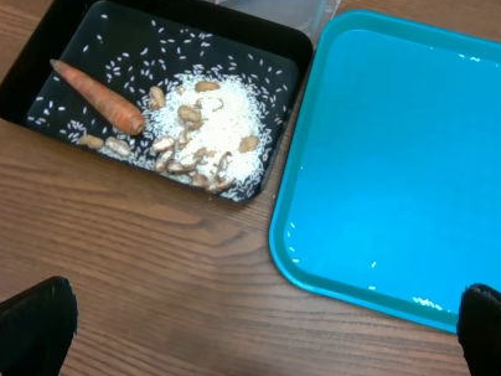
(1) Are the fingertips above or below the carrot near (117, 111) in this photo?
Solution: Below.
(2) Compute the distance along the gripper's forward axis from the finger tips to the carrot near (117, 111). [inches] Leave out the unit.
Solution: 11.8
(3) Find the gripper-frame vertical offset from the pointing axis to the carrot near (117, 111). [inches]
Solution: down 2.3
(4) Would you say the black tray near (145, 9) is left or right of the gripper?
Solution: left
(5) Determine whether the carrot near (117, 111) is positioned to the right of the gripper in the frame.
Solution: No.
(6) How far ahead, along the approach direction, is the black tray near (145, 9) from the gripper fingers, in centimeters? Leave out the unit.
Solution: 40.1
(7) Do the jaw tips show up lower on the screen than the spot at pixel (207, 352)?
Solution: No.
